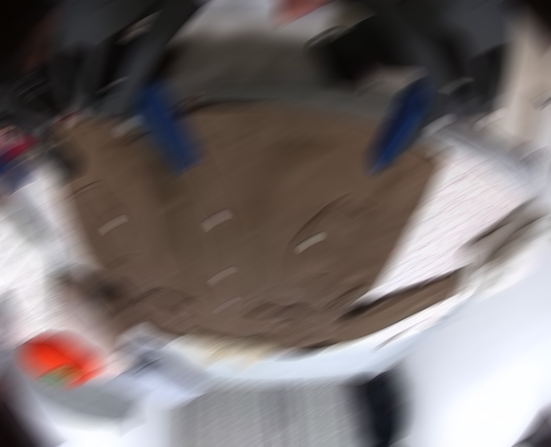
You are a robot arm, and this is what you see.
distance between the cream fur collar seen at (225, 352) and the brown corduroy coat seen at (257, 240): 0.50 m
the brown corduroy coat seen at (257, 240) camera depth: 0.25 m
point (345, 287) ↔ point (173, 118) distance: 0.34 m
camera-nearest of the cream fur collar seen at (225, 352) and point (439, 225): point (439, 225)
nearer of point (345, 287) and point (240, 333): point (345, 287)
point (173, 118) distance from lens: 0.08 m
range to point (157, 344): 0.69 m
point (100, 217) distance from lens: 0.22 m
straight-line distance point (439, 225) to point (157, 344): 1.03 m
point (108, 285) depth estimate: 0.33 m
